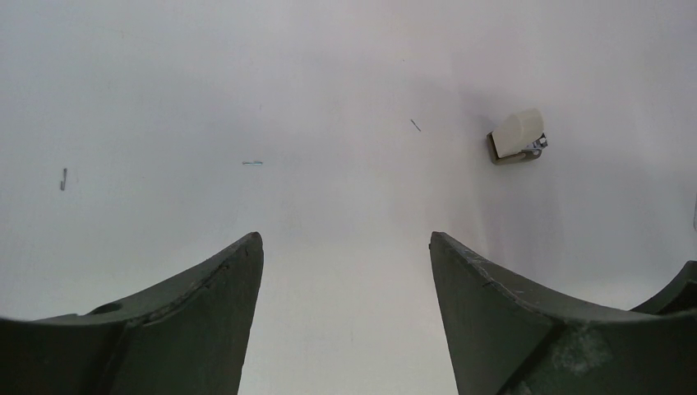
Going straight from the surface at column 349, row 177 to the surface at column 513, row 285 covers 17.6 centimeters.
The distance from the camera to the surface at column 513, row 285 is 8.9 centimeters.
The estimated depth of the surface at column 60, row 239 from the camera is 18.2 centimeters.
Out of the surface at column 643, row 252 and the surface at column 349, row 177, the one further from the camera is the surface at column 643, row 252.
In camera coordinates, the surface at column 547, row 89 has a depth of 36.8 centimeters.
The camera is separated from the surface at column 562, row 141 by 35.9 centimeters.
